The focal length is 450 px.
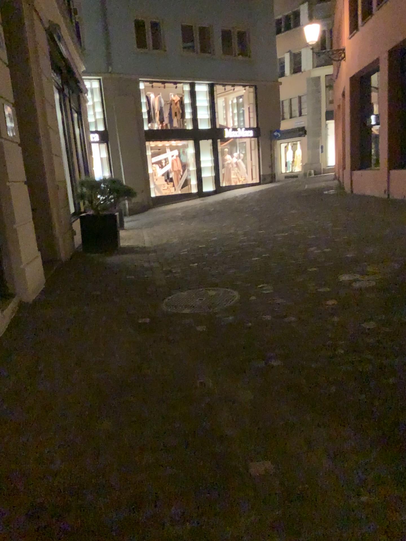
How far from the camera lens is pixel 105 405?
2.31 metres

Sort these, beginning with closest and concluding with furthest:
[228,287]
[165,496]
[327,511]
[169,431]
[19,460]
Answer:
[327,511], [165,496], [19,460], [169,431], [228,287]

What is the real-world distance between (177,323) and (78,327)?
0.75 m

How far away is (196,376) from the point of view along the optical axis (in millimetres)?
2568

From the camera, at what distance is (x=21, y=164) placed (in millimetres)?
4195

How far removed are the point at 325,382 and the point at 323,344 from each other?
1.54ft

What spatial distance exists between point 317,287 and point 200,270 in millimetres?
1473

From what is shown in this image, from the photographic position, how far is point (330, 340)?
280 centimetres

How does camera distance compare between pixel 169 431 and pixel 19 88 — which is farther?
pixel 19 88

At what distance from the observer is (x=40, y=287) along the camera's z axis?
437 centimetres

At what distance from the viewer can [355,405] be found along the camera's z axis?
2088 millimetres

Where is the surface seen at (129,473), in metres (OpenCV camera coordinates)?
(-0.29, 0.84, 1.81)

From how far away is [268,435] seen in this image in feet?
6.48

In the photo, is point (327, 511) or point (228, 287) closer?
point (327, 511)

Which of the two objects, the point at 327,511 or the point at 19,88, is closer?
the point at 327,511

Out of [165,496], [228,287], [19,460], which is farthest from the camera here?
[228,287]

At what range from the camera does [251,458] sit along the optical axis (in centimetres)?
185

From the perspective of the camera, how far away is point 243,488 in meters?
1.70

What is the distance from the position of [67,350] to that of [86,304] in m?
0.99

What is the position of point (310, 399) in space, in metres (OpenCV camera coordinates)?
(0.53, 0.66, 2.18)

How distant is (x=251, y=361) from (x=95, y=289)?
2.19 meters

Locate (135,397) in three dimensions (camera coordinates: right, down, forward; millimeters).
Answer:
(-354, 705, 2381)

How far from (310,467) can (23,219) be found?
3.38 m
